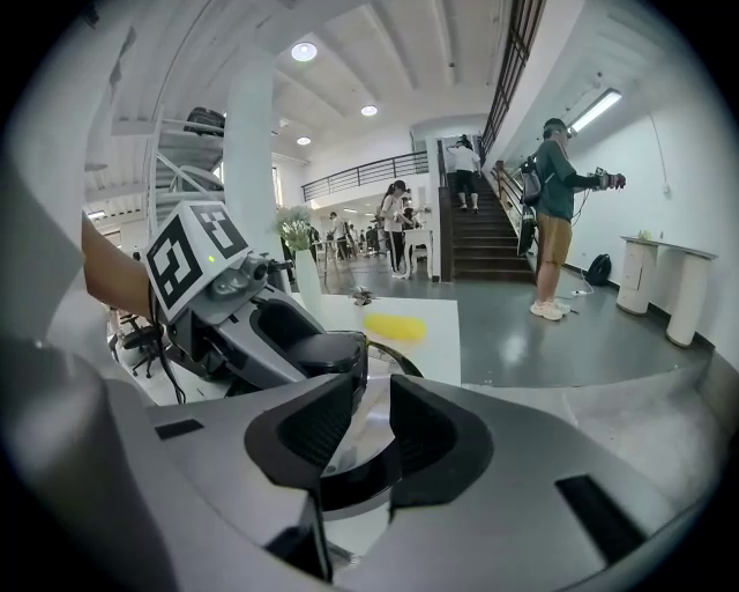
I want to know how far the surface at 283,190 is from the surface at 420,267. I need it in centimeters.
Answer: Approx. 614.0 centimeters.
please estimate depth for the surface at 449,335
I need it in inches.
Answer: Approx. 14.6 inches.
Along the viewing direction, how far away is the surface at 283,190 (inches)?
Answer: Approx. 230.9 inches.
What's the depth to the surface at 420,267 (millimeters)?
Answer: Approx. 3321 millimeters.
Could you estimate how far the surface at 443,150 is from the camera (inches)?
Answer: Approx. 191.0 inches.
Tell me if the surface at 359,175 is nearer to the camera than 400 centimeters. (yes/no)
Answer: No.
